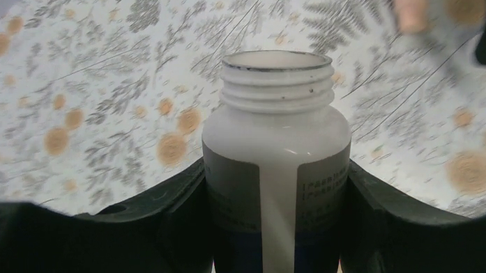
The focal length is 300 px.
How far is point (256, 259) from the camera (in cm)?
9.2
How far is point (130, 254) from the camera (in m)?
0.056
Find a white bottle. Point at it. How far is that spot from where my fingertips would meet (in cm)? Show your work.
Where the fingertips would meet: at (276, 155), depth: about 14.9 cm
White bottle: at (276, 136), depth: about 8.2 cm
Ahead = object depth - fingertip depth = 8.2 - 14.9 = -6.7 cm
Right of the fingertips: about 0.1 cm
Down from the fingertips: about -1.3 cm
Straight-line distance = sqrt(ahead^2 + right^2 + down^2) = sqrt((-6.7)^2 + 0.1^2 + (-1.3)^2) = 6.8 cm
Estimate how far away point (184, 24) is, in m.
0.387
